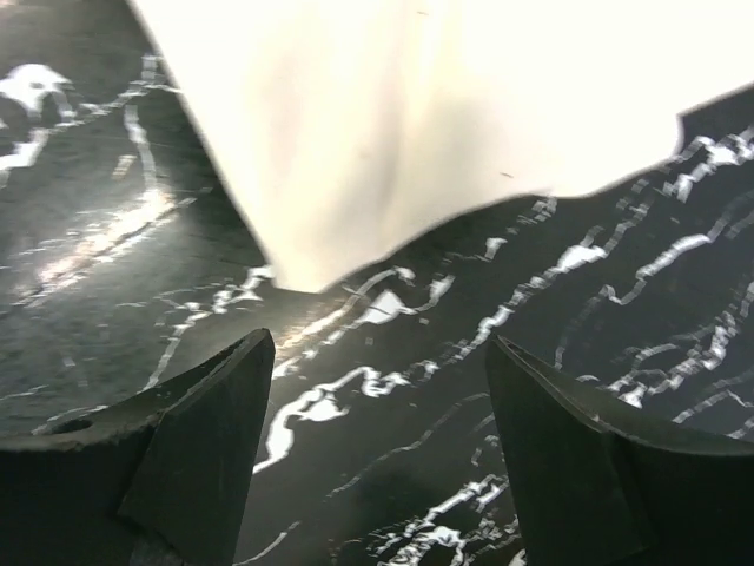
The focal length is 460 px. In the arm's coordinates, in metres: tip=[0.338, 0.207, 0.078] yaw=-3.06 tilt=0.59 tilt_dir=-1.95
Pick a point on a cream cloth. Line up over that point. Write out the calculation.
Cream cloth: at (359, 123)
Going straight down, the gripper lands at: (334, 281)
Offset right in the image ≈ 0.007 m
Offset up in the image ≈ 0.069 m
Image right, in the arm's axes = (cos(yaw), sin(yaw)) = (cos(-3.06), sin(-3.06)) = (-0.997, -0.082)
Image up, in the arm's axes = (-sin(yaw), cos(yaw)) = (0.082, -0.997)
Move = offset right × image right + offset up × image up = 0.007 × (-0.997, -0.082) + 0.069 × (0.082, -0.997) = (-0.001, -0.069) m
Goal = tip + move = (0.338, 0.207) + (-0.001, -0.069) = (0.337, 0.138) m
Distance to move = √((-0.001)² + (-0.069)²) = 0.069 m
Already lined up (within 0.02 m)? 0.069 ≥ 0.02, so no
